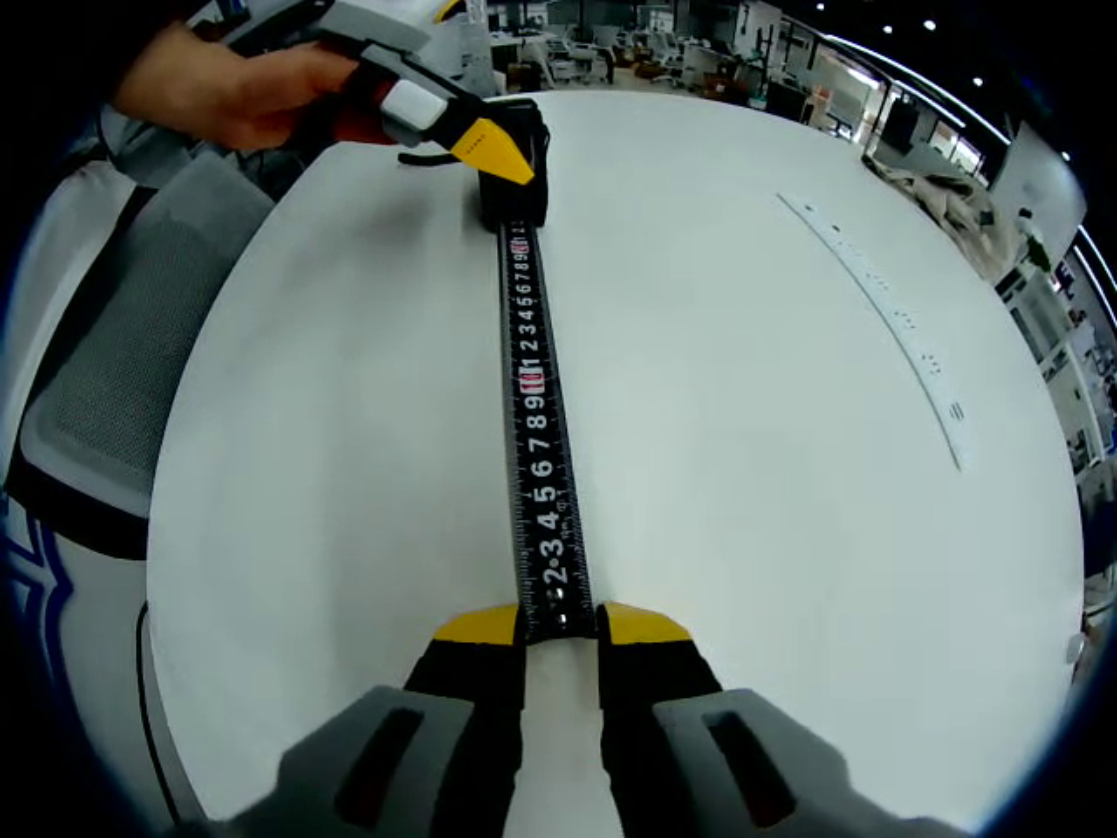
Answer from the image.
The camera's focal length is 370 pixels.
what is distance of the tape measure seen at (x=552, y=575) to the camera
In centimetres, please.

approx. 11.4 centimetres

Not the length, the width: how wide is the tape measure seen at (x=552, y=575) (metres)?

approx. 0.024 metres

